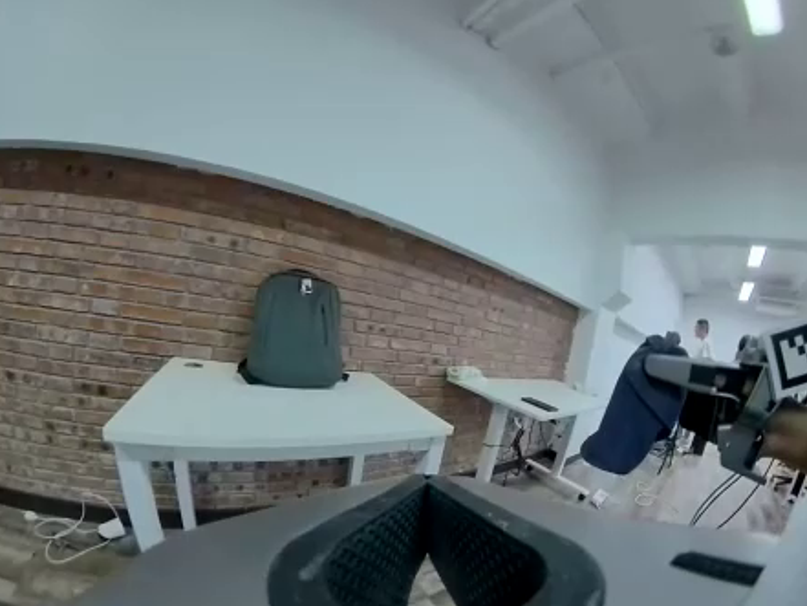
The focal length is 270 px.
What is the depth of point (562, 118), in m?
1.56
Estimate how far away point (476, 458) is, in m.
1.76
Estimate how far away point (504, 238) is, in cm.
138.5
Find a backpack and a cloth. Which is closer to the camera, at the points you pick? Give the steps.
Backpack: at (295, 348), depth ≈ 78.2 cm
Cloth: at (641, 414), depth ≈ 25.3 cm
Compare the depths: 25.3 < 78.2
Answer: cloth
